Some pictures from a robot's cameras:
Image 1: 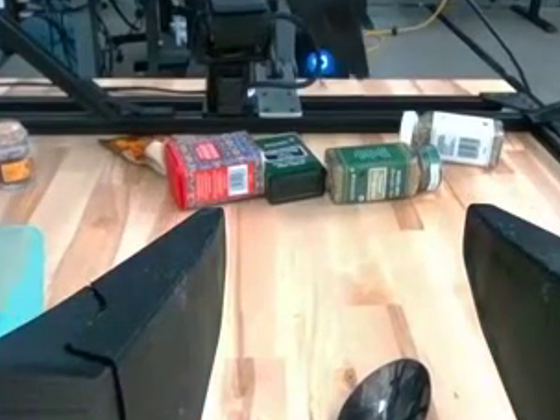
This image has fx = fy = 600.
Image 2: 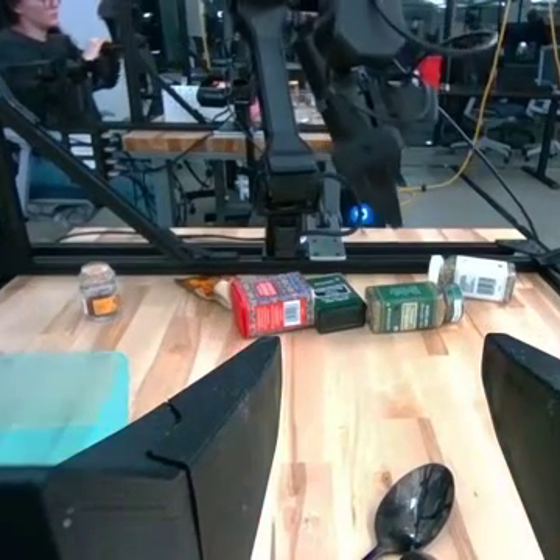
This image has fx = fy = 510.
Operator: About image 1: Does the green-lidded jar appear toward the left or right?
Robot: Right.
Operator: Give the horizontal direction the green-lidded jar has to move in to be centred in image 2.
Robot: Left.
